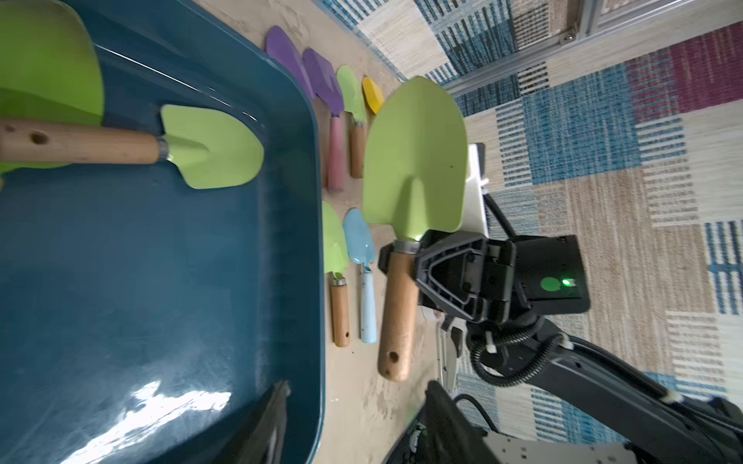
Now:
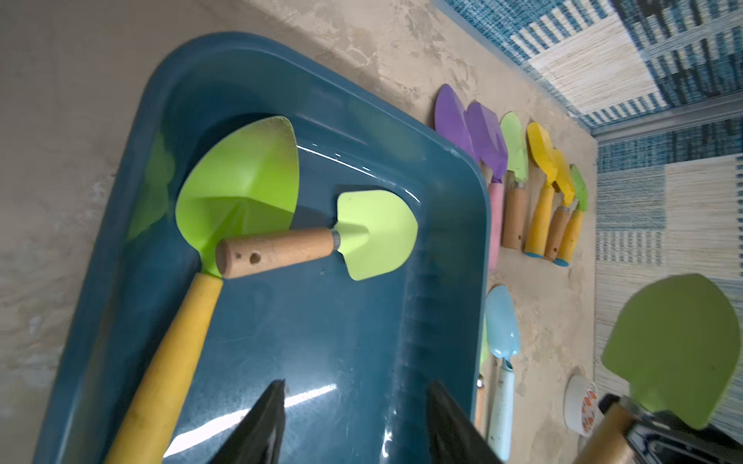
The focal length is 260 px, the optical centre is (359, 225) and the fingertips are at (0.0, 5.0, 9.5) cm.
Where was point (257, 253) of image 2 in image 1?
[42, 133]
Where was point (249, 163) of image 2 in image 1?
[23, 50]
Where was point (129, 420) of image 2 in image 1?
out of view
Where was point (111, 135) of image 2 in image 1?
out of view
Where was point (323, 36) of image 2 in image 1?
out of view
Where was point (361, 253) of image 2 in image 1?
[200, 167]
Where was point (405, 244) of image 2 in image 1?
[251, 163]
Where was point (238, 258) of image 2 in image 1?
[10, 131]
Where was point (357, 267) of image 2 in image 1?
[196, 178]
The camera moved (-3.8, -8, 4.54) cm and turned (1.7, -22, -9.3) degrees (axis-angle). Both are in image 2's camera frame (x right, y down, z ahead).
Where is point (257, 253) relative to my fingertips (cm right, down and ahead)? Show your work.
In image 1: (42, 133)
Lens distortion: small
Corrected for the turn = (42, 133) rotated by (-1.7, 22, 9.3) degrees = (230, 136)
Shift in y = 136 - 253 = -117 px
Pixels from centre = 136 - 225 = -89 px
Depth = (focal length * move down - pixels from centre * move ahead) / shift = (260 * (-8) - (-89) * 4.54) / (-117) = (-2080 - (-404.06)) / (-117) = -1675.94 / (-117) = 14.3 cm
Right of the camera = (x - centre x) * depth / focal length = (257 - 359) * 14.3 / 260 = -5.6 cm
Down from the camera = (y - centre y) * depth / focal length = (253 - 225) * 14.3 / 260 = 1.5 cm
Offset = (right, down, depth) - fingertips = (-5.6, 1.5, 14.3) - (0.0, 5.0, 9.5) = (-5.6, -3.5, 4.8) cm
Would closing now pinch that exact spot? no
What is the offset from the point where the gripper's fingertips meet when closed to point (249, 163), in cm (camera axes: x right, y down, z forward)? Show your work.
In image 1: (23, 50)
Lens distortion: small
Corrected for the turn = (23, 50) rotated by (-1.7, 22, 9.3) degrees = (230, 77)
Shift in y = 77 - 163 = -86 px
Pixels from centre = 77 - 225 = -148 px
Depth = (focal length * move down - pixels from centre * move ahead) / shift = (260 * (-8) - (-148) * 4.54) / (-86) = (-2080 - (-671.92)) / (-86) = -1408.08 / (-86) = 16.4 cm
Right of the camera: about -6.9 cm
Down from the camera: about -3.6 cm
Offset = (right, down, depth) - fingertips = (-6.9, -3.6, 16.4) - (0.0, 5.0, 9.5) = (-6.9, -8.6, 6.9) cm
Would closing now pinch that exact spot? no
